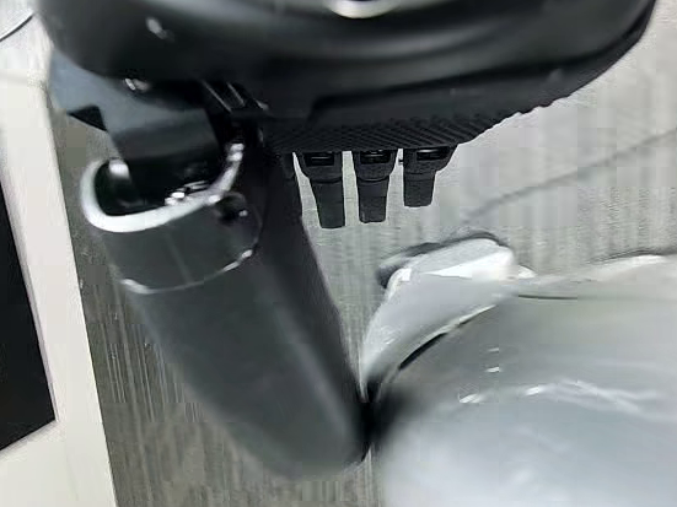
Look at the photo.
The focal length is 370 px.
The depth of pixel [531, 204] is 566 millimeters.
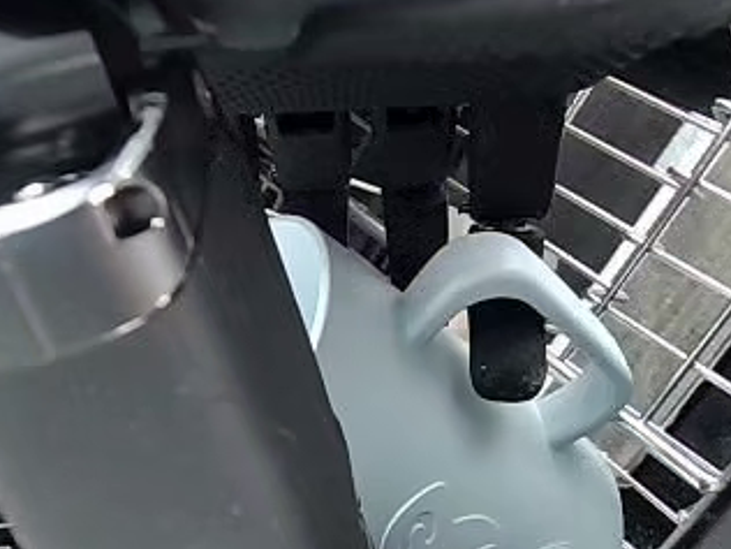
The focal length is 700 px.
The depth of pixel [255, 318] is 65 millimeters.
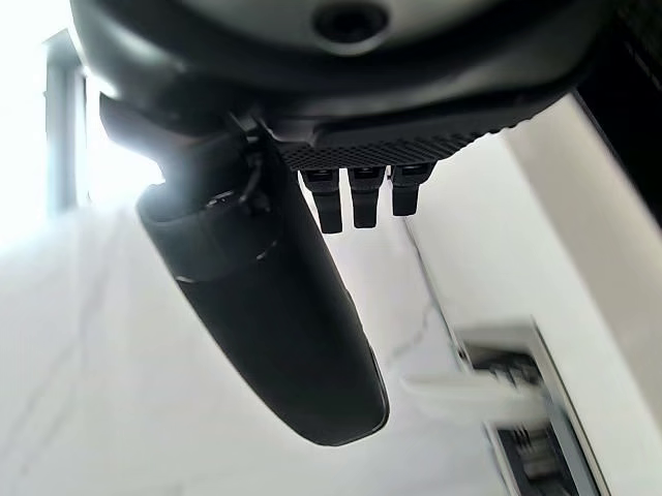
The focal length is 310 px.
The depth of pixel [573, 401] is 204 millimeters.
